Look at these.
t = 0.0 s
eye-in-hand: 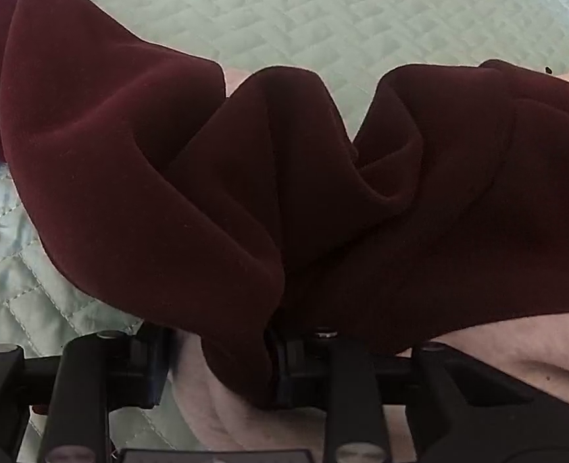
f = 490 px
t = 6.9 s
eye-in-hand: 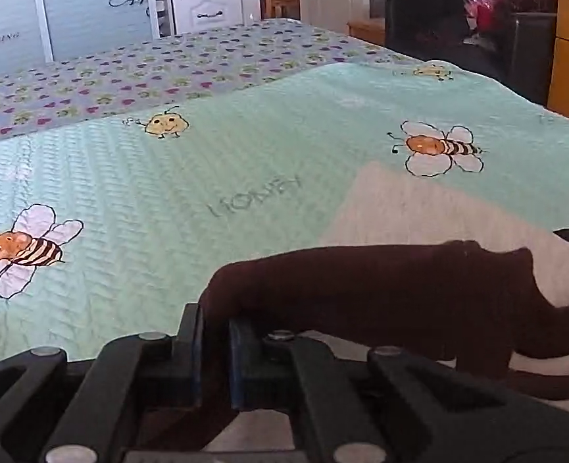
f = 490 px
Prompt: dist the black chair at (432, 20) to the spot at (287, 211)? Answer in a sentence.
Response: I'd say 155.6 cm.

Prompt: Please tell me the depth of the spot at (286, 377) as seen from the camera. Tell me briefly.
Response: 9.5 cm, roughly.

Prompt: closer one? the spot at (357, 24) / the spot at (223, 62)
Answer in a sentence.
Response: The closer one is the spot at (223, 62).

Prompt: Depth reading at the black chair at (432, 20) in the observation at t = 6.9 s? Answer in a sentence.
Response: That's 173.3 cm.

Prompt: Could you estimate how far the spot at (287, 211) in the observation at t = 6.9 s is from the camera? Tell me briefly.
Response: 53.0 cm or so.

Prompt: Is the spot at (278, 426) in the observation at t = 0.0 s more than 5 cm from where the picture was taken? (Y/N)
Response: Y.

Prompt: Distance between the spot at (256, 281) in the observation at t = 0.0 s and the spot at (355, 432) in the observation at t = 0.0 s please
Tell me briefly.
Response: Around 4.4 cm.

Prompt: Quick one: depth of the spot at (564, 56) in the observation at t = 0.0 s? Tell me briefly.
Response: Looks like 34.6 cm.

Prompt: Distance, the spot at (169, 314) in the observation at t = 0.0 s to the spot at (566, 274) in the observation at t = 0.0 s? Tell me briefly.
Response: Roughly 10.0 cm.

